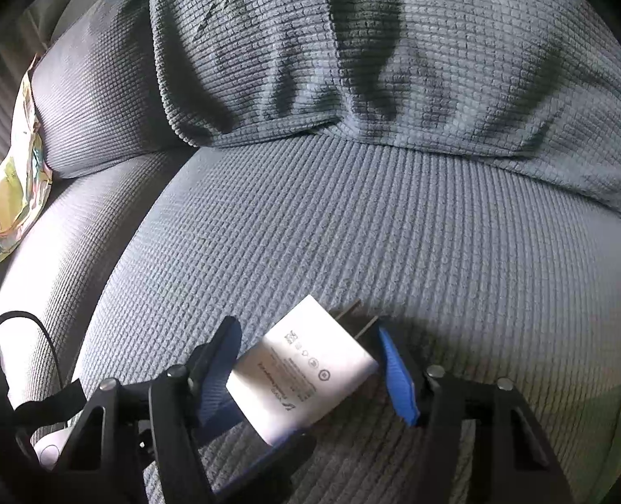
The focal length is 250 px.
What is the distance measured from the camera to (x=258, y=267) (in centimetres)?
15.1

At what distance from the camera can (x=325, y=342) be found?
9.5 centimetres

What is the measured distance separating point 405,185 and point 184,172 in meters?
0.225

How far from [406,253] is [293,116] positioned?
153 millimetres

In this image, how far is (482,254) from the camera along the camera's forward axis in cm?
12.1

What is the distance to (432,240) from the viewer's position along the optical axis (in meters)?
0.134

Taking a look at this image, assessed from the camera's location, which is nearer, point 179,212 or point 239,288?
point 239,288

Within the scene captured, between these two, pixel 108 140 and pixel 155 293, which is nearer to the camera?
pixel 155 293

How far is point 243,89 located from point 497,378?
27.0 centimetres

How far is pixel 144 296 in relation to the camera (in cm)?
16.3

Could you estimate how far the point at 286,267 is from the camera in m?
0.147

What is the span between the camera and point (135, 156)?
0.274 m

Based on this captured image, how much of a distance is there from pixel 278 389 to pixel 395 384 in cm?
4.5

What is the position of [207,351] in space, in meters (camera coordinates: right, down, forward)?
(-0.039, 0.038, 0.084)

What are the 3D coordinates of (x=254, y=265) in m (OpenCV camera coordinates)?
(-0.035, 0.008, 0.152)

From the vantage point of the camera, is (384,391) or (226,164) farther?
(226,164)

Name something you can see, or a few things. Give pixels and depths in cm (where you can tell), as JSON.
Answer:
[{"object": "black cable", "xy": [26, 314]}, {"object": "grey sofa seat", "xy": [348, 235], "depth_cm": 14.8}, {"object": "patterned yellow cloth", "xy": [16, 174]}, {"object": "white charger plug", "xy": [303, 366], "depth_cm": 9.1}]

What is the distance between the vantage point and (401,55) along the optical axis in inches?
4.57
